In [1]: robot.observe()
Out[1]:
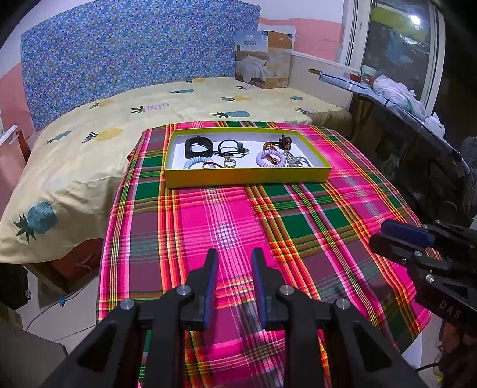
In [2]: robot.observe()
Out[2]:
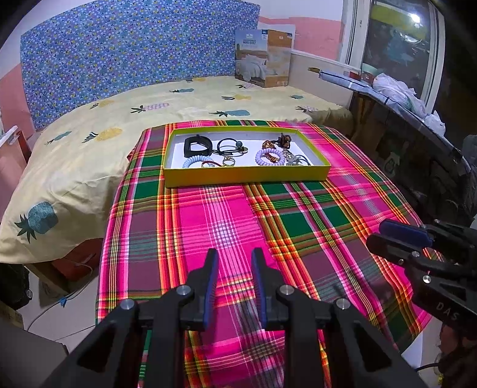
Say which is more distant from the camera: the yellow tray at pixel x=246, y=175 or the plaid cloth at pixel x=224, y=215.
The yellow tray

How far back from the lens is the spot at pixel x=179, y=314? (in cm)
6.0 centimetres

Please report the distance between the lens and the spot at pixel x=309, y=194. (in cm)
29.0 centimetres

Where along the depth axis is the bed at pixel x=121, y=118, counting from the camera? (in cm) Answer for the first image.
69.6 centimetres

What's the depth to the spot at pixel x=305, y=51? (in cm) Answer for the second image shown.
119.8 centimetres

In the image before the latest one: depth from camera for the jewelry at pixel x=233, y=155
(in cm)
34.2 centimetres

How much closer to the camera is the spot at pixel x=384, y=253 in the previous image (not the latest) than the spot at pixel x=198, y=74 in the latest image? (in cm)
120.4 centimetres

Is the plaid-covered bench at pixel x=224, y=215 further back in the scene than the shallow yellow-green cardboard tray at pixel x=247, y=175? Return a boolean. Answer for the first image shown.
False

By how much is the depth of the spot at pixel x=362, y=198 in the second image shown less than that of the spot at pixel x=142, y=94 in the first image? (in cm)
69.1 centimetres

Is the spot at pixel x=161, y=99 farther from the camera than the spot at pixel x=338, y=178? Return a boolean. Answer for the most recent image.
True

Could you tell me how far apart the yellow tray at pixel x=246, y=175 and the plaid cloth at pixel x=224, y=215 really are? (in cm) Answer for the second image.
7.5 centimetres

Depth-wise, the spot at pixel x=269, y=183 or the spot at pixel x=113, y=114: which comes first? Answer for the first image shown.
The spot at pixel x=269, y=183

